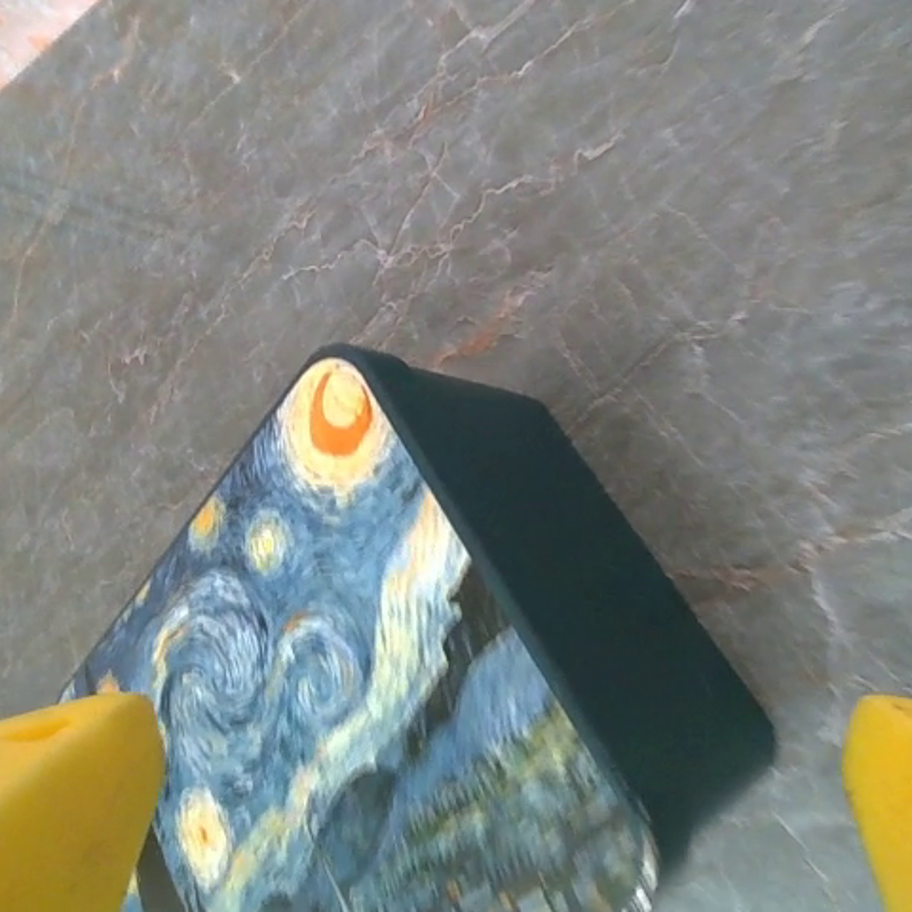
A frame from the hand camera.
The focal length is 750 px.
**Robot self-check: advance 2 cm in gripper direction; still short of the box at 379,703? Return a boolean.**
True

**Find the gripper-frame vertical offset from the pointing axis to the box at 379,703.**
Down 3.9 cm.

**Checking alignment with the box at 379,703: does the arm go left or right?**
Left.

